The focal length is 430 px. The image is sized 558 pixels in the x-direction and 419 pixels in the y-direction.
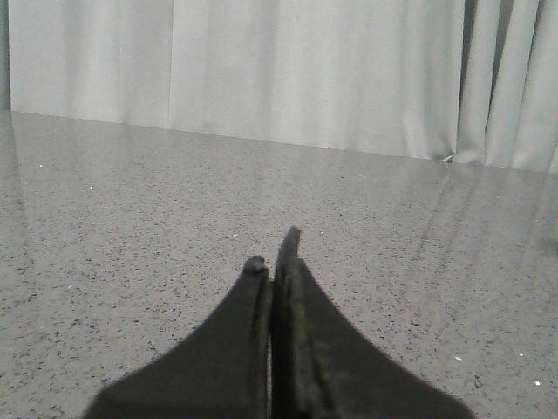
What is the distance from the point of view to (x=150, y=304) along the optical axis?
11.00 inches

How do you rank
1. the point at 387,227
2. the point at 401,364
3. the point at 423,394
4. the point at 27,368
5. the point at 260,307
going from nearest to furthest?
the point at 423,394, the point at 260,307, the point at 27,368, the point at 401,364, the point at 387,227

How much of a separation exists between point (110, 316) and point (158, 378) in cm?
22.6

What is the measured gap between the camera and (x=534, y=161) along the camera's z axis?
79.5cm

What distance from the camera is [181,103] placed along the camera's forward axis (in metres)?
0.77

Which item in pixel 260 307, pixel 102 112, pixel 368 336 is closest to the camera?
pixel 260 307

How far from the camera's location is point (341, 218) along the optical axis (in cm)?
46.4

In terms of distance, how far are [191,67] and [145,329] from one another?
0.58 meters

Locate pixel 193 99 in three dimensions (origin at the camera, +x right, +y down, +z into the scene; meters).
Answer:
(-0.154, -0.162, 0.771)

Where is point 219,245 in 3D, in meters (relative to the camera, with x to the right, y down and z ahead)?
(-0.052, 0.048, 0.369)

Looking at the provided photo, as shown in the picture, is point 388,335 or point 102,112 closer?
point 388,335

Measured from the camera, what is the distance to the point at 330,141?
2.600 feet

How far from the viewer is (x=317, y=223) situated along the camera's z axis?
44.3cm

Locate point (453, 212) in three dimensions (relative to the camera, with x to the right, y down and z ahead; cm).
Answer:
(21.2, 2.7, 52.4)

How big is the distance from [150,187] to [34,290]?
0.724 ft

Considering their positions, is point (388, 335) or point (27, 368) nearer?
point (27, 368)

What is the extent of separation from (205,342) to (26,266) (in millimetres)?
288

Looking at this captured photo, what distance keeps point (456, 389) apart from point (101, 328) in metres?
0.20

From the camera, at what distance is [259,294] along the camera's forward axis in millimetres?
100

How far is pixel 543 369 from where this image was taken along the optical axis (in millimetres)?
260

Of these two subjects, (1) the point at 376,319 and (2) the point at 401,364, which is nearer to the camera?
(2) the point at 401,364

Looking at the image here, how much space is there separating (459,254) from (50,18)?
736 millimetres

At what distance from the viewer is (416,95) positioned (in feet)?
2.49
